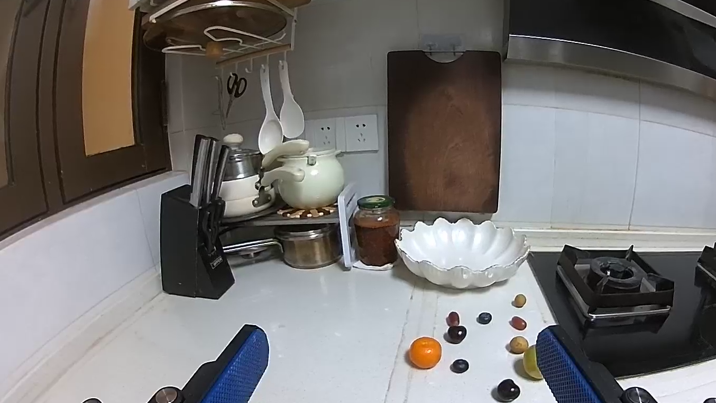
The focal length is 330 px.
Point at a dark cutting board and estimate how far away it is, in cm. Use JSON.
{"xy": [445, 109], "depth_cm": 70.7}
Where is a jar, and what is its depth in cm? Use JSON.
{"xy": [374, 220], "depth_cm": 68.9}
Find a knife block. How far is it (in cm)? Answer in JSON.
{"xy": [195, 267], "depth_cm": 56.0}
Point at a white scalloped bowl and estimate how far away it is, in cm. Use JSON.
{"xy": [462, 253], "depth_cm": 76.0}
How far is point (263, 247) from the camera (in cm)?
73.8
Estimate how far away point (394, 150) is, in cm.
75.8
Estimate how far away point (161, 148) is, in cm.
66.6
